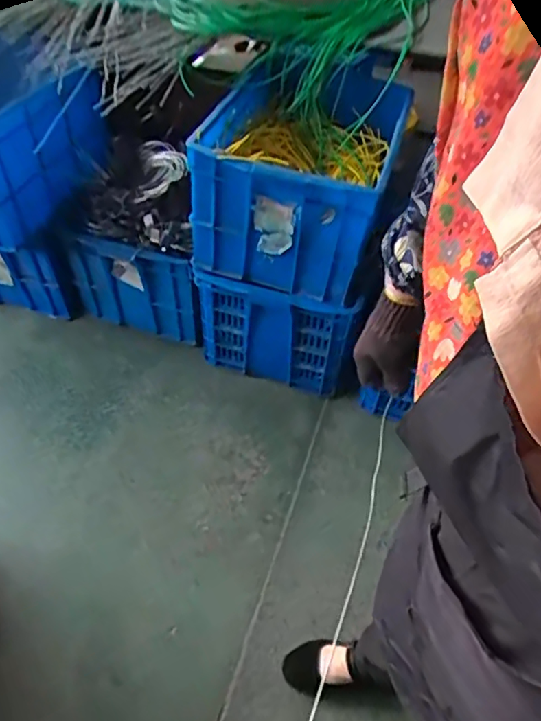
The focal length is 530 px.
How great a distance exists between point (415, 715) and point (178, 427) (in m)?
0.862

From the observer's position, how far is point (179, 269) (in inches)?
49.17

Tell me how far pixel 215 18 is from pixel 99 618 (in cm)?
133.3

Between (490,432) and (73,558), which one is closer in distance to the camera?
(490,432)

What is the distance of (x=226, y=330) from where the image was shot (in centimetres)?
132.4

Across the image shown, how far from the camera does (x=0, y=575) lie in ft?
3.543

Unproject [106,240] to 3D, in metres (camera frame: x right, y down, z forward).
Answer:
(-0.391, -0.286, 1.277)

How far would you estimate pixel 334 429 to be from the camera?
4.503 ft

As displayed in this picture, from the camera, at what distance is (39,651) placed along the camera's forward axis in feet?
3.344

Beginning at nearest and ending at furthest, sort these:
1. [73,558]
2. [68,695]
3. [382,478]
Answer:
1. [68,695]
2. [73,558]
3. [382,478]

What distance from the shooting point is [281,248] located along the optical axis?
3.690 feet

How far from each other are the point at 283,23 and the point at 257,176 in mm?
475

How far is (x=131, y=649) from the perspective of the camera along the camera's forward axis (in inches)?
41.26

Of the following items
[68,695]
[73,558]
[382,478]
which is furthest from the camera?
[382,478]

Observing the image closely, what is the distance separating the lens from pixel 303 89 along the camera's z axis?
122.5 cm

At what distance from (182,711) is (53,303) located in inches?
39.41

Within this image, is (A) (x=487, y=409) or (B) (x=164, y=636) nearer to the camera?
(A) (x=487, y=409)

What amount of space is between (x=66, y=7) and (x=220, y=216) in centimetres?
51.0

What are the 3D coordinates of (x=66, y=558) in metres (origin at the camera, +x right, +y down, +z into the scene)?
(-0.429, 0.417, 1.126)

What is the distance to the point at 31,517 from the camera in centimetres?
114.7

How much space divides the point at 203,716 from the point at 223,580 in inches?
9.60

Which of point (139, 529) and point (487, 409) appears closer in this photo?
point (487, 409)

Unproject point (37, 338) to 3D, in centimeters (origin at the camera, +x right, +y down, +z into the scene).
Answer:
(-59.6, -5.5, 136.8)
